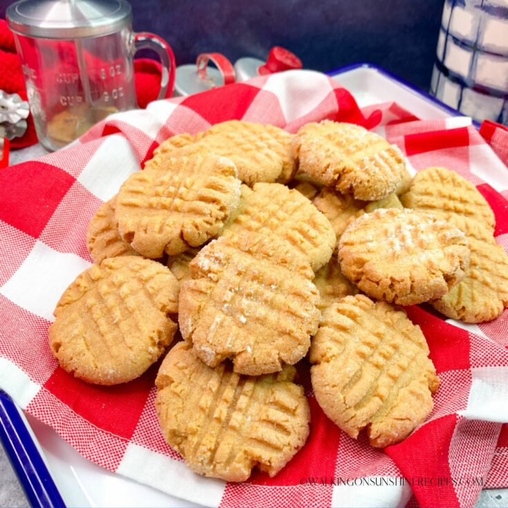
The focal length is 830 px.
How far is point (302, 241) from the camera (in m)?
0.394
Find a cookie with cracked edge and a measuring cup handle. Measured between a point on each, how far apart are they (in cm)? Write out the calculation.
Cookie with cracked edge: pixel (229, 417), depth ≈ 36.0 cm
Measuring cup handle: pixel (164, 57), depth ≈ 52.3 cm
Gap in the image plane ≈ 19.9 cm
Depth gap = 52.3 - 36.0 = 16.3 cm
Total distance = √(gap in the image plane² + depth gap²) = √(19.9² + 16.3²) = 25.7 cm
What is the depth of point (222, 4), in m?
0.562
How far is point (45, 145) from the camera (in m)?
0.521
